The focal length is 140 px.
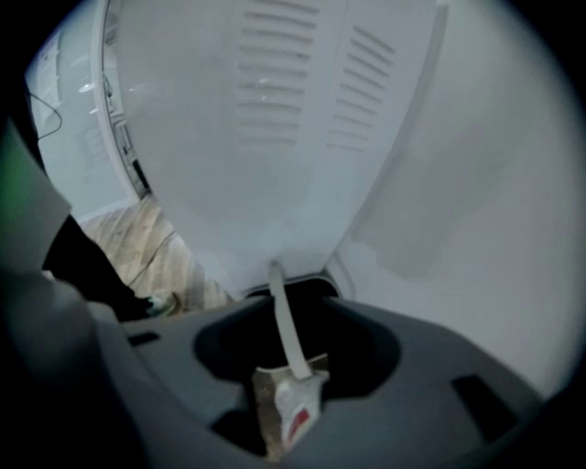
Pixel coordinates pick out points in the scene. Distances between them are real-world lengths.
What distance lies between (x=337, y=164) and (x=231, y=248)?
174 mm

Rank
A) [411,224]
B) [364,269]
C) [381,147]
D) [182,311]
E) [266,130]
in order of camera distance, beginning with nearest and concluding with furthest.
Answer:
[266,130], [381,147], [411,224], [364,269], [182,311]

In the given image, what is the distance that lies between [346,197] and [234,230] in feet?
0.498

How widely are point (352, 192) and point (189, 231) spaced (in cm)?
21.4

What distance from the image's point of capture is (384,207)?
0.191 metres

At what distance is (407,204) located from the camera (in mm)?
154

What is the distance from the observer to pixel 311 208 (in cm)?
17.5

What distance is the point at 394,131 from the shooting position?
4.56 inches

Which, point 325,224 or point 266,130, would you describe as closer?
point 266,130

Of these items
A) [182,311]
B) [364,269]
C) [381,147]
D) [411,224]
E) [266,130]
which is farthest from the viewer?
[182,311]

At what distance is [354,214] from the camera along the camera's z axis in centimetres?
21.1

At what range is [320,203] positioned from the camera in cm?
17.2

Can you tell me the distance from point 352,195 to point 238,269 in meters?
0.220

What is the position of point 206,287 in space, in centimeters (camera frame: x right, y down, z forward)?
(-35.1, 21.7, 47.9)

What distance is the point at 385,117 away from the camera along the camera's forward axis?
4.01 inches

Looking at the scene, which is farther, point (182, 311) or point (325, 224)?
point (182, 311)

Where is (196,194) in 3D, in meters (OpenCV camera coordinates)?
(-0.095, -0.037, 0.115)

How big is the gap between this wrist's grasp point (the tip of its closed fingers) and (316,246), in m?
0.155

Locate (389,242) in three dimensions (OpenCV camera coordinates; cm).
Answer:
(15.2, 1.4, 19.4)

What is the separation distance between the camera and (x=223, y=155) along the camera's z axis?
98 mm

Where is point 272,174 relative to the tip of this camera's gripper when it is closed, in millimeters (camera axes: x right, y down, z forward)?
(-14, -109, 18)

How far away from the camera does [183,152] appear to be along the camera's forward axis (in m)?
0.084

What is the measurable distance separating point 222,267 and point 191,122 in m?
0.206

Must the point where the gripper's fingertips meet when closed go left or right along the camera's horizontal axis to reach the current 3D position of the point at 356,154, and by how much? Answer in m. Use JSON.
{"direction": "right", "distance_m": 0.075}

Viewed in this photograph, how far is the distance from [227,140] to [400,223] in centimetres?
22.8

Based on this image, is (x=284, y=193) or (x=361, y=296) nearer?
(x=284, y=193)

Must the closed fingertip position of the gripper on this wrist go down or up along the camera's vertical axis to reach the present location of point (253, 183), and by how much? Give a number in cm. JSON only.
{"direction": "up", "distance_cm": 10.1}
